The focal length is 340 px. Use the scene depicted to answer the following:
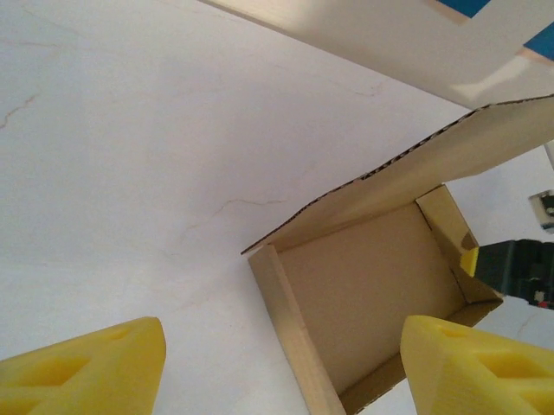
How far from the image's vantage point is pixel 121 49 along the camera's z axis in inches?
14.97

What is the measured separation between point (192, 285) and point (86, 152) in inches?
6.37

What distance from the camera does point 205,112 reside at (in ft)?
1.299

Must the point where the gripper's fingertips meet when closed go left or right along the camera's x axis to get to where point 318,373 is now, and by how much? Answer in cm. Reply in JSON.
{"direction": "right", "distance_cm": 3.2}

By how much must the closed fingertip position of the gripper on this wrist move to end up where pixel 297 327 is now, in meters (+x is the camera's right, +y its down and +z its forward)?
(0.016, 0.069, 0.199)

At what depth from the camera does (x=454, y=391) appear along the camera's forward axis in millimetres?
67

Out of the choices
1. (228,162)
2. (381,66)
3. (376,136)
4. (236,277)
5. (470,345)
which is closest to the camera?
(470,345)

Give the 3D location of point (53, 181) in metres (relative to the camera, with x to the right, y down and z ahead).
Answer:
(-0.199, -0.023, 0.299)

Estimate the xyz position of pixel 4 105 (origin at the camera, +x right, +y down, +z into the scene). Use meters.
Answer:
(-0.248, -0.092, 0.306)

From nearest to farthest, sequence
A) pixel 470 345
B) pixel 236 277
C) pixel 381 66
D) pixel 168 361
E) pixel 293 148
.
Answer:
pixel 470 345
pixel 168 361
pixel 236 277
pixel 293 148
pixel 381 66

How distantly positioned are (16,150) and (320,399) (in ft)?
1.109

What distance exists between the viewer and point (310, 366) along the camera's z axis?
0.286m

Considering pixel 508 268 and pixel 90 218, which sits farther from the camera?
pixel 508 268

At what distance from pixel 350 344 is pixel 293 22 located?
1.479 ft

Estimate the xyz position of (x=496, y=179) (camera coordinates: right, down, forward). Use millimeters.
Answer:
(393, -50, 606)

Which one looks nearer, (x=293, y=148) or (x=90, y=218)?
(x=90, y=218)

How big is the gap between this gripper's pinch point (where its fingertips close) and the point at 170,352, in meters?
0.230

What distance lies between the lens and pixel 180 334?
0.965 ft

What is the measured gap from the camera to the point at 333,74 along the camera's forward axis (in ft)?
1.717

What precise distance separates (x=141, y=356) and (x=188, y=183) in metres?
0.284

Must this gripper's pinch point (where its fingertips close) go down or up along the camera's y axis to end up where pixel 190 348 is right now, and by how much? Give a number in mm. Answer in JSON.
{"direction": "down", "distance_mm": 88}

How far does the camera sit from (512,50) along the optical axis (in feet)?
1.865

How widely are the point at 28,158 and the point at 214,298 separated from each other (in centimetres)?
20.6

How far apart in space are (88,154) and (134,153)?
0.134ft

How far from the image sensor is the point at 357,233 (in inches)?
16.52

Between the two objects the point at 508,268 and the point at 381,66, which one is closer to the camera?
the point at 508,268

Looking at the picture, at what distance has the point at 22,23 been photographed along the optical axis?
34.3cm
